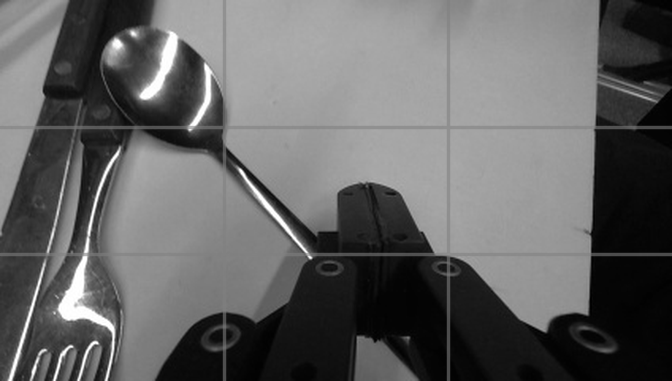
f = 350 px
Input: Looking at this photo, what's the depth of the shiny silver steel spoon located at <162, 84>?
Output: 12 cm.
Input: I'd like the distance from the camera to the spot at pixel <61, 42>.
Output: Around 13 cm.
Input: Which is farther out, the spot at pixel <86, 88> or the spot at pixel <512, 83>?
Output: The farther one is the spot at pixel <512, 83>.
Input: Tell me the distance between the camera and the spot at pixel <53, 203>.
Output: Maybe 11 cm.
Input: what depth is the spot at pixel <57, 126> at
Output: About 12 cm.
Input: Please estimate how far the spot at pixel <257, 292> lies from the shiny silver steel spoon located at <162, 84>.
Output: About 8 cm.
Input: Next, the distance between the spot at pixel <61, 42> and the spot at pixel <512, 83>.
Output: About 19 cm.
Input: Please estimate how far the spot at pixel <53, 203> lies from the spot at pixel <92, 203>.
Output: 1 cm or so.
